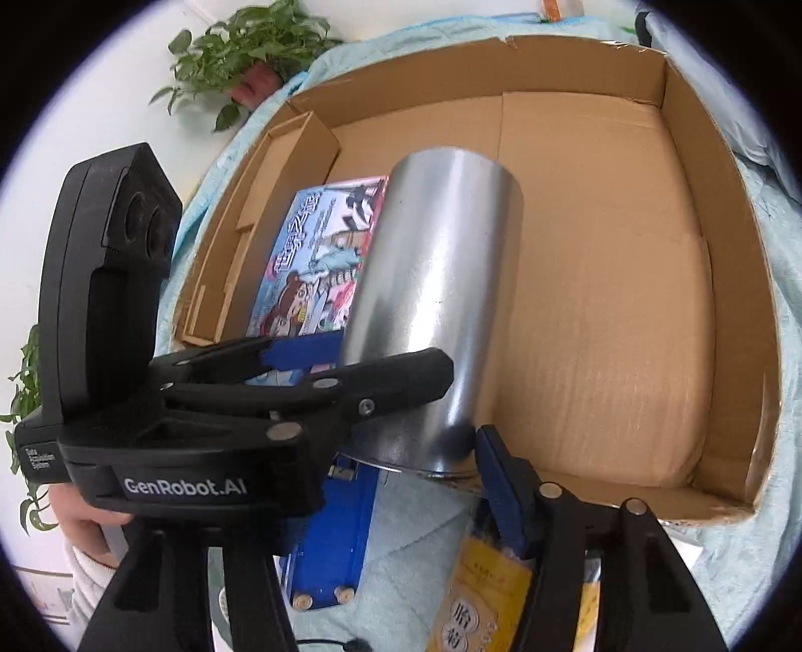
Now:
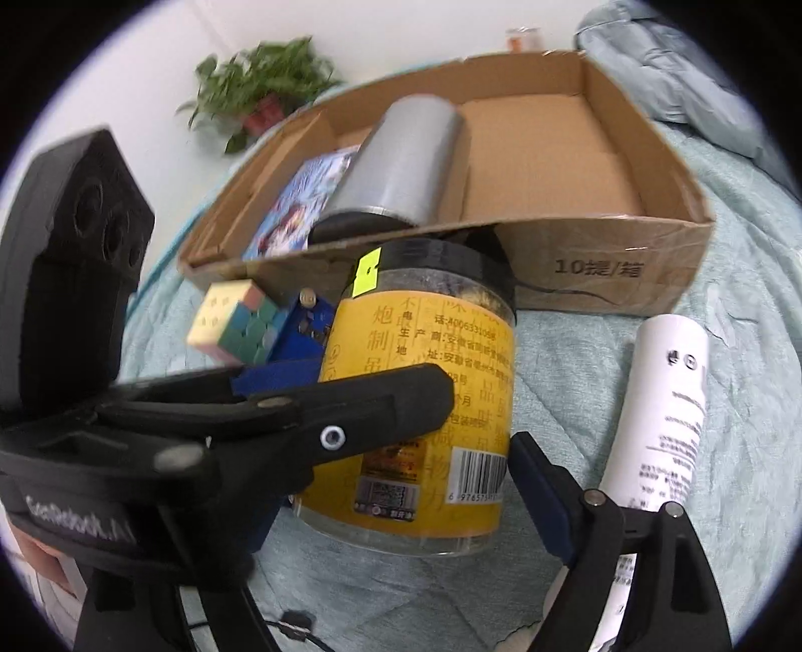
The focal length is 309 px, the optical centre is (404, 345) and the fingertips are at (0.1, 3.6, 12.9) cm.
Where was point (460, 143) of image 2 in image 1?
[510, 221]
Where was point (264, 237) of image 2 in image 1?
[263, 322]
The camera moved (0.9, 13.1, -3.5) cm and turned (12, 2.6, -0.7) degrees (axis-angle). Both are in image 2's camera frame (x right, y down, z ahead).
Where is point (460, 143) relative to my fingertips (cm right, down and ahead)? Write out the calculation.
Same point in image 1: (510, 221)
Lens distortion: too large to triangulate
Depth by eye ≈ 19.3 cm
Right of the camera ≈ 4.2 cm
Down from the camera ≈ -15.3 cm
Offset = (right, down, depth) − fingertips = (4.2, -15.3, 19.3) − (0.1, 3.6, 12.9) = (4.1, -18.9, 6.4) cm
Between the fingers? no
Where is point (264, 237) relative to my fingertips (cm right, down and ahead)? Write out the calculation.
Same point in image 1: (263, 322)
Lens distortion: too large to triangulate
Depth by eye ≈ 26.0 cm
Right of the camera ≈ -13.4 cm
Down from the camera ≈ -10.4 cm
Offset = (right, down, depth) − fingertips = (-13.4, -10.4, 26.0) − (0.1, 3.6, 12.9) = (-13.5, -14.0, 13.1) cm
Between the fingers? no
